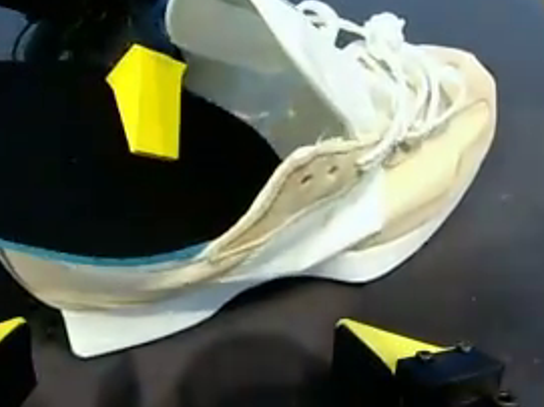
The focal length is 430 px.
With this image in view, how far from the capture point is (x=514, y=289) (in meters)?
0.22

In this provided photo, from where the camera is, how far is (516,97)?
294 millimetres

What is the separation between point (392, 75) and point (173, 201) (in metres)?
0.11

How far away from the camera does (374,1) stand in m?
0.35

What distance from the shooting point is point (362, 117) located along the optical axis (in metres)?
0.16

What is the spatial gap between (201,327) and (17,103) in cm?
14.4

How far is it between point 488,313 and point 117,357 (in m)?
0.20

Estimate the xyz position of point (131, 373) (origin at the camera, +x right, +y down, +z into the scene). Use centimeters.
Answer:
(-6.8, 8.9, 19.7)

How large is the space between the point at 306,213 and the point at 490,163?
17.2 centimetres

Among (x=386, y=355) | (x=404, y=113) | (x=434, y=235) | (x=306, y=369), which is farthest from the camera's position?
(x=434, y=235)

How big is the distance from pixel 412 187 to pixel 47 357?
0.676ft

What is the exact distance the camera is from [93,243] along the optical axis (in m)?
0.11

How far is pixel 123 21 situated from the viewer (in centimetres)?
16.6

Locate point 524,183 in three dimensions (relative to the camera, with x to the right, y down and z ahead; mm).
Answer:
(176, -9, 255)

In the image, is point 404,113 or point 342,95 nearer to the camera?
point 342,95

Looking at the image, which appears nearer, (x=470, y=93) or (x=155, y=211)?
(x=155, y=211)

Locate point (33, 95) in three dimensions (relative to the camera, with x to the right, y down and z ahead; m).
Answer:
(-0.076, -0.035, 0.118)

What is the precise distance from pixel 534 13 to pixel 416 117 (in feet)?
1.04

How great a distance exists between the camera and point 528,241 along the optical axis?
0.773 feet

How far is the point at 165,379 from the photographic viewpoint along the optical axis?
19.7 cm

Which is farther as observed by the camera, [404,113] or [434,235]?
[434,235]

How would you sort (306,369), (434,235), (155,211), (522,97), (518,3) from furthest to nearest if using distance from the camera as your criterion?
(518,3)
(522,97)
(434,235)
(306,369)
(155,211)

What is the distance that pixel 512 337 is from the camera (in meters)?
0.21
